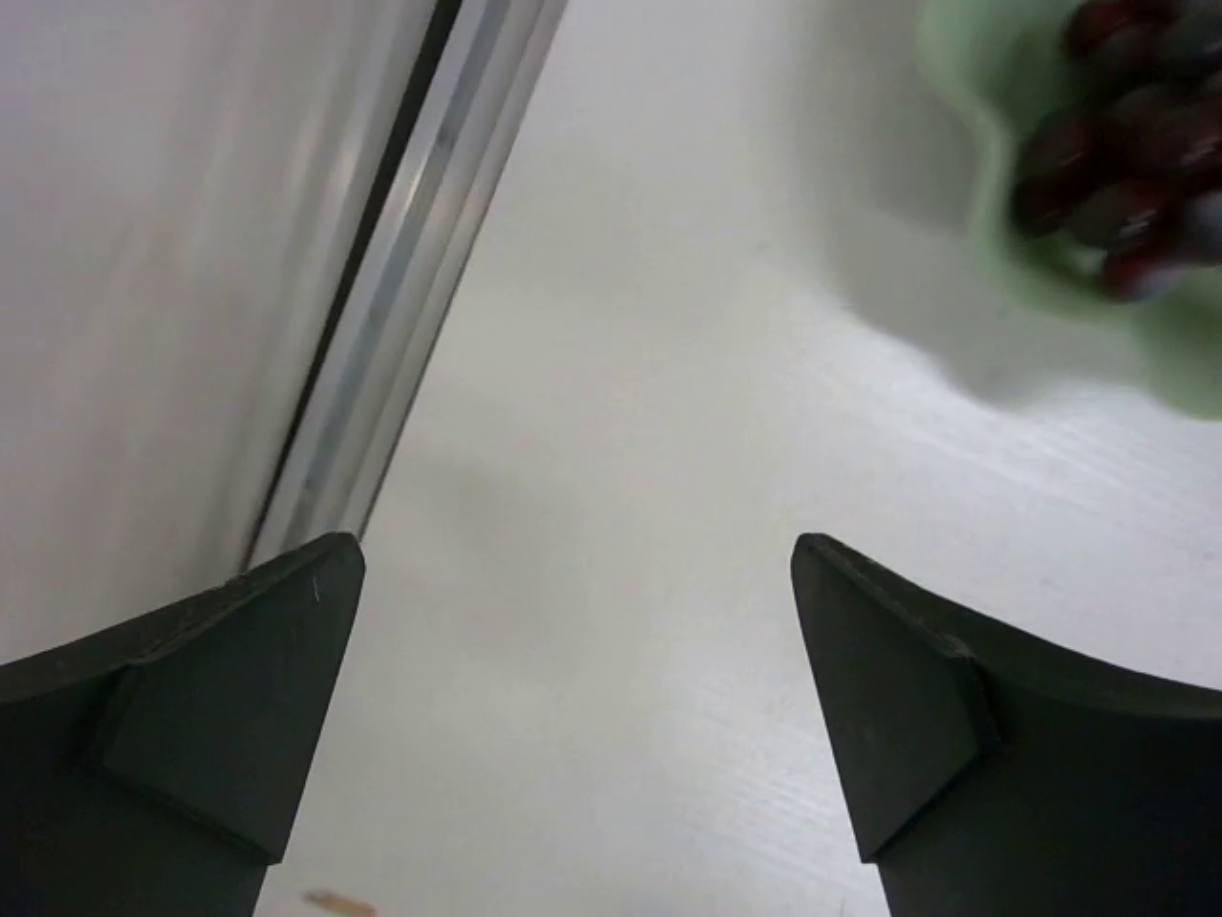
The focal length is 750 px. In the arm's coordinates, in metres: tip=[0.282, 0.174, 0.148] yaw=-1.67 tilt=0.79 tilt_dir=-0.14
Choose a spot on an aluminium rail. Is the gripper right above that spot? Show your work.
Aluminium rail: at (411, 287)
Where the gripper would land: (571, 478)
Offset right in the image ≈ -0.061 m
Offset up in the image ≈ 0.074 m
Image right, in the arm's axes = (cos(yaw), sin(yaw)) = (cos(-1.67), sin(-1.67)) = (-0.099, -0.995)
Image up, in the arm's axes = (-sin(yaw), cos(yaw)) = (0.995, -0.099)
Move = offset right · image right + offset up · image up = -0.061 · (-0.099, -0.995) + 0.074 · (0.995, -0.099) = (0.080, 0.053) m
Target = tip + move = (0.282, 0.174) + (0.080, 0.053) = (0.362, 0.227) m
Length of the move = √(0.080² + 0.053²) = 0.096 m
Lined up (within 0.02 m)? 0.096 ≥ 0.02, so no
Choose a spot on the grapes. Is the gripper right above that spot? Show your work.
Grapes: at (1127, 172)
Where the gripper would land: (571, 478)
Offset right in the image ≈ 0.161 m
Offset up in the image ≈ 0.093 m
Image right, in the arm's axes = (cos(yaw), sin(yaw)) = (cos(-1.67), sin(-1.67)) = (-0.099, -0.995)
Image up, in the arm's axes = (-sin(yaw), cos(yaw)) = (0.995, -0.099)
Move = offset right · image right + offset up · image up = 0.161 · (-0.099, -0.995) + 0.093 · (0.995, -0.099) = (0.077, -0.169) m
Target = tip + move = (0.282, 0.174) + (0.077, -0.169) = (0.359, 0.005) m
Length of the move = √(0.077² + (-0.169)²) = 0.186 m
Lined up (within 0.02 m)? 0.186 ≥ 0.02, so no
